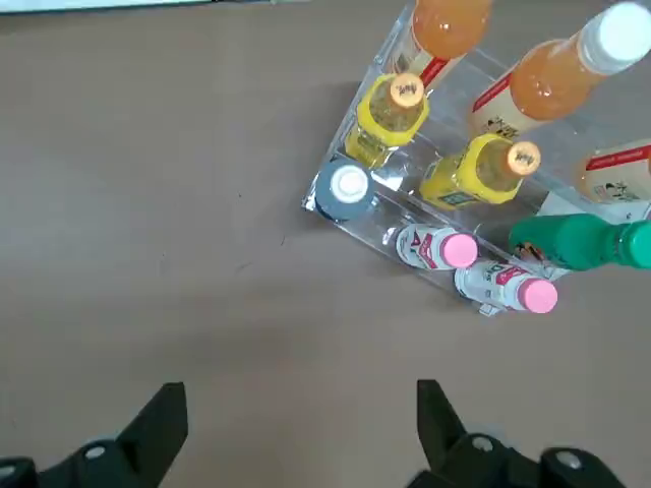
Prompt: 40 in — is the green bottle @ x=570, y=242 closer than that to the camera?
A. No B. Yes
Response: B

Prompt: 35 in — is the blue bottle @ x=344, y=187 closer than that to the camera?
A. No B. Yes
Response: B

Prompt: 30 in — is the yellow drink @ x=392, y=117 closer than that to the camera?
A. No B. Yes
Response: B

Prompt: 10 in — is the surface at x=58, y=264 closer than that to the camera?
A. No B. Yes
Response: A

